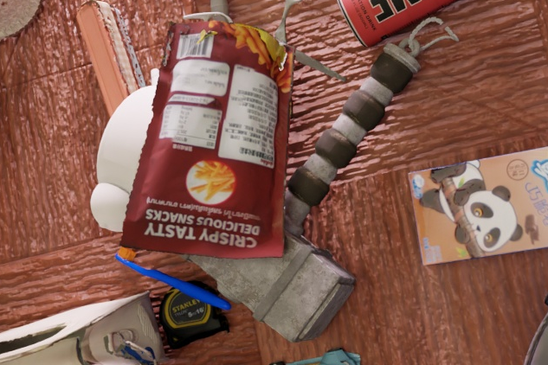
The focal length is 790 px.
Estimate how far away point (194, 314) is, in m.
0.77
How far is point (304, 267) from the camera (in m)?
0.71
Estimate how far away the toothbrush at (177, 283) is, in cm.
77.8
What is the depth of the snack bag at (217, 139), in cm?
69.7
